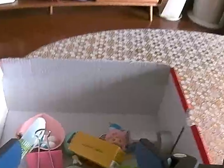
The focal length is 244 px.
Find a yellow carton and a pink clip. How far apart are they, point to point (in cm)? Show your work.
Yellow carton: at (95, 149), depth: about 31.4 cm
Pink clip: at (44, 162), depth: about 33.2 cm
Gap across the image: about 7.4 cm
Depth gap = 33.2 - 31.4 = 1.8 cm
Distance = sqrt(gap across the image^2 + depth gap^2) = sqrt(7.4^2 + 1.8^2) = 7.6 cm
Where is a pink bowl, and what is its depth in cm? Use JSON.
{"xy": [57, 128], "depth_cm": 36.4}
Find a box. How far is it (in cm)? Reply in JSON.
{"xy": [179, 92], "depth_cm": 32.3}
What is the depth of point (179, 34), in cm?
68.2
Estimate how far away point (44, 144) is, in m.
0.345
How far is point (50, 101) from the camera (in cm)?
41.4
